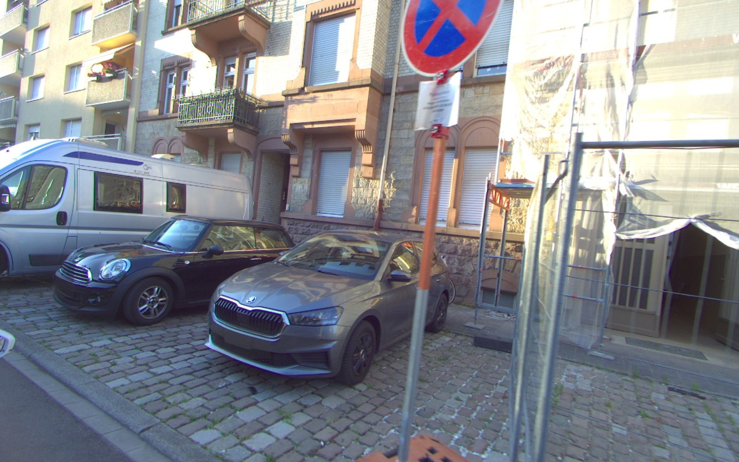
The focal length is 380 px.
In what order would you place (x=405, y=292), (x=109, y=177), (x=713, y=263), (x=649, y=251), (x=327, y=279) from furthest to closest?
(x=713, y=263)
(x=649, y=251)
(x=109, y=177)
(x=405, y=292)
(x=327, y=279)

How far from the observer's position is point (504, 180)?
674cm

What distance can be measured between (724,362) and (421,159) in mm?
6612

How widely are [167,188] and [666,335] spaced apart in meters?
10.6

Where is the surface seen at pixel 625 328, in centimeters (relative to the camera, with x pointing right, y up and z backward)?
(484, -159, -724)

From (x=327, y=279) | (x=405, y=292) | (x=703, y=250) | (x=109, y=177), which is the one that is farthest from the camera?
(x=703, y=250)

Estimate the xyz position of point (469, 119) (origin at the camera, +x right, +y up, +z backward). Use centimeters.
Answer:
(47, 56, -182)

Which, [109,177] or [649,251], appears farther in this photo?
[649,251]

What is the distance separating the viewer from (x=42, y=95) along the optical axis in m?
22.0

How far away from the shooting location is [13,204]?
5783 mm

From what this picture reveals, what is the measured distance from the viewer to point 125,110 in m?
17.1

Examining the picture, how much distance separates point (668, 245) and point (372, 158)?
21.4 ft

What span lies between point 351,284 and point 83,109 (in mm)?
21467

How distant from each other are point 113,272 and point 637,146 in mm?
5402

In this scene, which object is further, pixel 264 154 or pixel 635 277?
pixel 264 154

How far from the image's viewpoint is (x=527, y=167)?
7.97m

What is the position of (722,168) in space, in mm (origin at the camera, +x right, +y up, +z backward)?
(5933, 1183, -6409)

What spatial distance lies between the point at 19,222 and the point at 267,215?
24.0 feet

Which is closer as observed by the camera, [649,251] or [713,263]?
[649,251]

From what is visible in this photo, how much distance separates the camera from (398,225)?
30.5 feet

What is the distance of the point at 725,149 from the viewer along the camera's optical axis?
4.80 feet

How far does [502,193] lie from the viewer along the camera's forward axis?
7.07 meters

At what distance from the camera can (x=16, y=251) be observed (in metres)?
5.72
